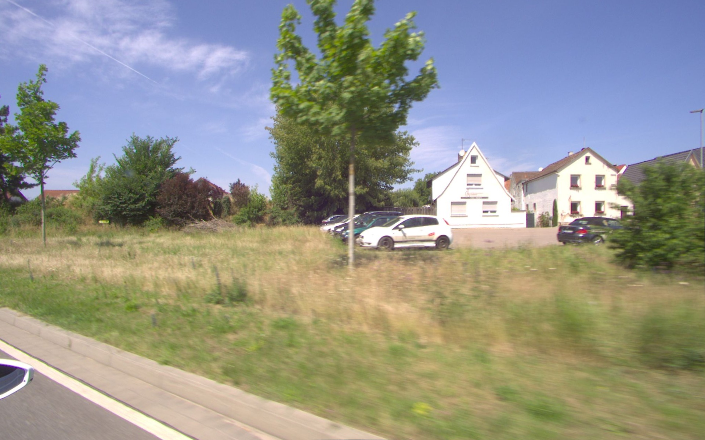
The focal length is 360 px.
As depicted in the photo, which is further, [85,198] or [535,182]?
[535,182]

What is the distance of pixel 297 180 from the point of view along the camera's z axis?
109ft

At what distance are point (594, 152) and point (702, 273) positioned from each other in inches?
1487

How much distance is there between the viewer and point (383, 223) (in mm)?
15913

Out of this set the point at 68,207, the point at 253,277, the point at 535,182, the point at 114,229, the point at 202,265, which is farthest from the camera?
the point at 535,182

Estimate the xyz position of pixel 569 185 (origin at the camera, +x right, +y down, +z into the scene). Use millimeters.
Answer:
(22641, -4171, 37644)

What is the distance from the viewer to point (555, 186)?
3841 cm

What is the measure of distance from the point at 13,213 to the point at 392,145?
35.2 meters

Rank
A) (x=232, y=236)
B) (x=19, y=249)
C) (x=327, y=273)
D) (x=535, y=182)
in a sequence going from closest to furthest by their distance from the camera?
1. (x=327, y=273)
2. (x=19, y=249)
3. (x=232, y=236)
4. (x=535, y=182)

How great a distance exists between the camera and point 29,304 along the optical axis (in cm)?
597

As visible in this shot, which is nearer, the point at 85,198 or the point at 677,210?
the point at 677,210

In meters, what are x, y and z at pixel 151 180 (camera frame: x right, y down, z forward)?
(-17.97, -4.00, 32.15)

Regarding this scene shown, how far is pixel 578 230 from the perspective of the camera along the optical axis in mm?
16680

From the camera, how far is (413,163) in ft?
111

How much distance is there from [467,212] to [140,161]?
30979mm

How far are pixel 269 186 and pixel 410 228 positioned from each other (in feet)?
83.3

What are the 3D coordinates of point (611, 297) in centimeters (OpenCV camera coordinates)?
(296, 78, 411)

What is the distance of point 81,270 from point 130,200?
24108 mm

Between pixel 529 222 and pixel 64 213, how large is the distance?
49123 millimetres

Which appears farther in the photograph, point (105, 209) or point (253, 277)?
point (105, 209)

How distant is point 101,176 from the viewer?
1342 inches

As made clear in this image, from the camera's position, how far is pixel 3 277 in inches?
336

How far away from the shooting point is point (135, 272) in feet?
25.3
